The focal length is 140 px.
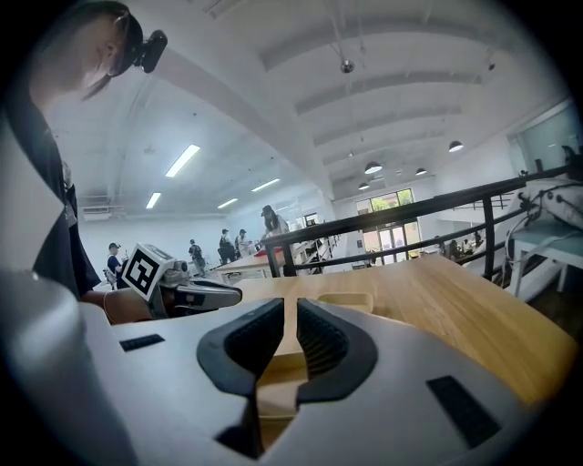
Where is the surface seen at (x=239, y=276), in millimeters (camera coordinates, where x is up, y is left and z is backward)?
(-1538, 1680, -4375)

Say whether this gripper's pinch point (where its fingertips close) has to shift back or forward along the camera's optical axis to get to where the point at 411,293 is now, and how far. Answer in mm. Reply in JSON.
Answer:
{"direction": "forward", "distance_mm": 216}

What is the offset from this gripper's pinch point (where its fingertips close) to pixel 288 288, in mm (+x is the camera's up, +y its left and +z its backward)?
(-235, -4, -543)

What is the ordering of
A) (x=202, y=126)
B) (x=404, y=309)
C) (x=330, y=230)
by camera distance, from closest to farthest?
(x=404, y=309)
(x=330, y=230)
(x=202, y=126)

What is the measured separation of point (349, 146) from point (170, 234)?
7415 mm

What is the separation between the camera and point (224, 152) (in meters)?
3.40

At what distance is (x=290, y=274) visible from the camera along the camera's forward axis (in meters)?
0.94

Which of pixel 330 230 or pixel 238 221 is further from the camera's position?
pixel 238 221

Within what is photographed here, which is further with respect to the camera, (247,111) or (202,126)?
(202,126)

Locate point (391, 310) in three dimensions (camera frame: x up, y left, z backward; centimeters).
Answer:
(-22.0, -28.1, -29.5)

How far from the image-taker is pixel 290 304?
19.59 inches

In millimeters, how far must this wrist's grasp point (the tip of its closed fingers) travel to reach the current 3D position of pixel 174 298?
195

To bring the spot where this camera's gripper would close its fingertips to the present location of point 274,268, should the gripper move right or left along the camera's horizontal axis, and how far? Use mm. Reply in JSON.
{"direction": "left", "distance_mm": 101}

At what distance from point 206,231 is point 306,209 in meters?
4.59

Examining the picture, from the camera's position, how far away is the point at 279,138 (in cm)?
158.4

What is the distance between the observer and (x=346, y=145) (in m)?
4.06

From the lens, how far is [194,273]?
470.5 cm

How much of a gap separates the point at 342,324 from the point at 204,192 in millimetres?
6300

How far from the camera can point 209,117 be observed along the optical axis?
215.5cm

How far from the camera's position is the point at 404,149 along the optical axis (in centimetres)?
421.9

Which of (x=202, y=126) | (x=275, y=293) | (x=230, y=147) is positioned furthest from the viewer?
(x=230, y=147)

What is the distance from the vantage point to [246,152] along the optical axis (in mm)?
3736

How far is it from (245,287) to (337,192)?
702.2 centimetres

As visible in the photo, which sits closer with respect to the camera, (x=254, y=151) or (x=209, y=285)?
(x=209, y=285)

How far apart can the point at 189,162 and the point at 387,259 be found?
28.700 feet

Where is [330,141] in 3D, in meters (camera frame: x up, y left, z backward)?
(2.835, -1.308, -3.826)

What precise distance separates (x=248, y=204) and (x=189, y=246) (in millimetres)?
3183
